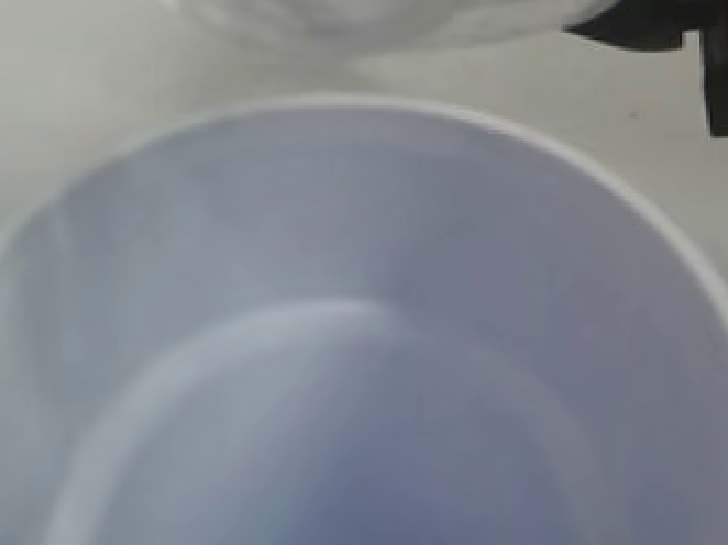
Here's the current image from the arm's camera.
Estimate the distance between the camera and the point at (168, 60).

Approx. 13.7 in

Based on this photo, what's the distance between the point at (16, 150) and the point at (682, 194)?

Approx. 7.6 in

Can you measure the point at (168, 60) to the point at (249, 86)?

Approx. 1.2 in

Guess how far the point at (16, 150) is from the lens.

Approx. 12.6 in

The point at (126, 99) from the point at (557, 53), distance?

Approx. 5.4 in

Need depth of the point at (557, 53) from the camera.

Approx. 13.5 in

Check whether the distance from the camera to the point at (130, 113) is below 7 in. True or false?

False

